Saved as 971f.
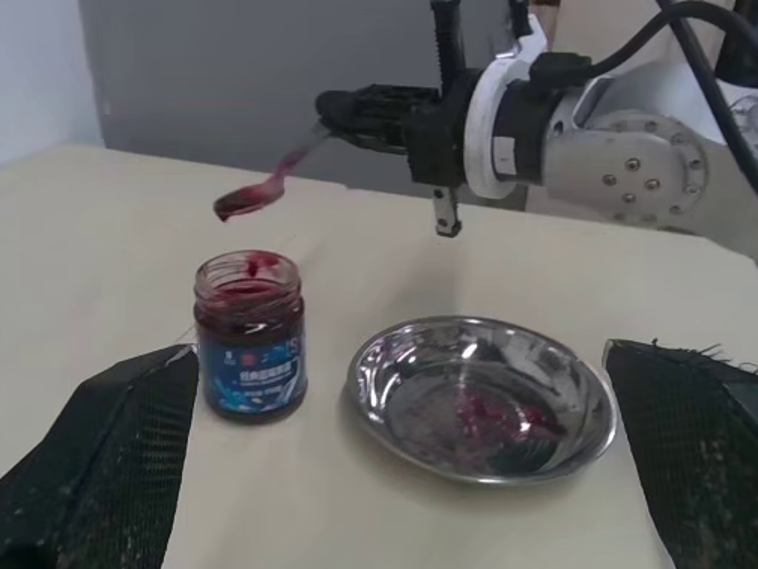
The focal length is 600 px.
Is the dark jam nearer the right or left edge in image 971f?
left
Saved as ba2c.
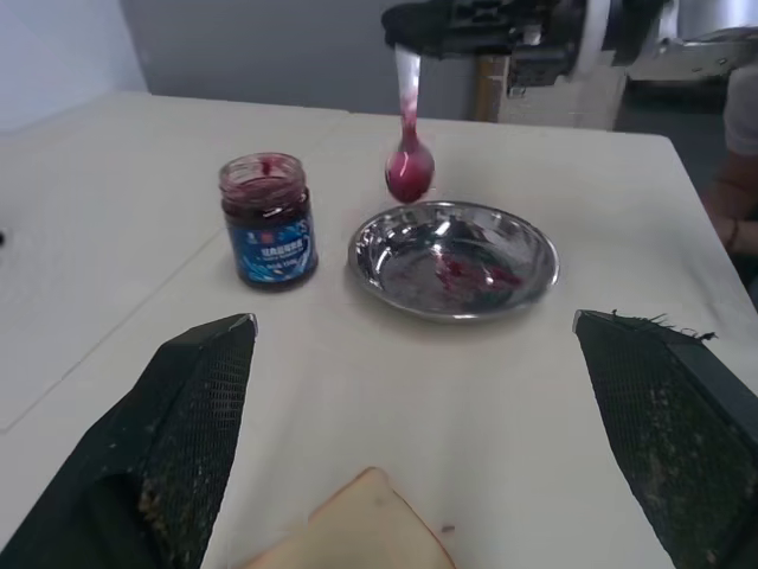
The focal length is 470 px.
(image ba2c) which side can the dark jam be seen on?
left
